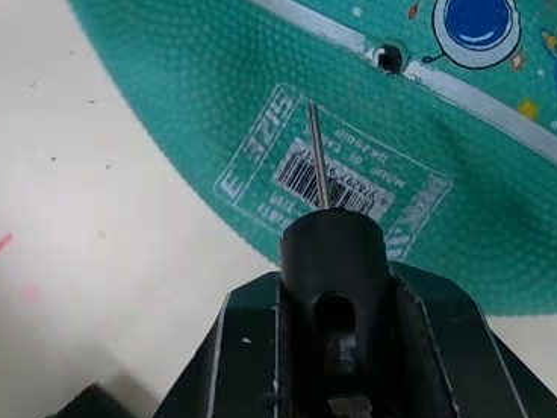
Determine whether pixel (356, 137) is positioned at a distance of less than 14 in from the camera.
Yes
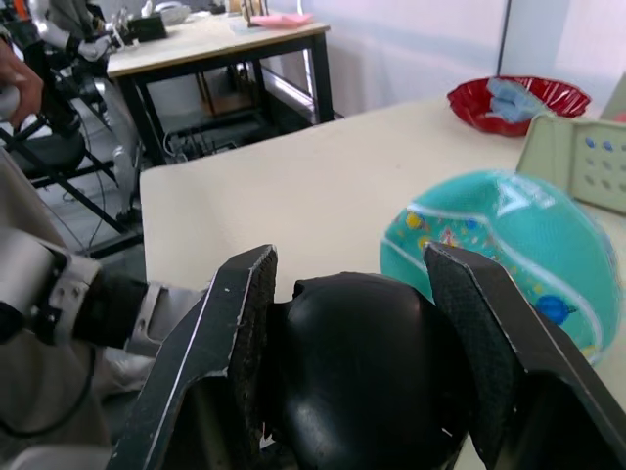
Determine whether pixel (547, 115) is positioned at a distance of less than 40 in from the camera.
Yes
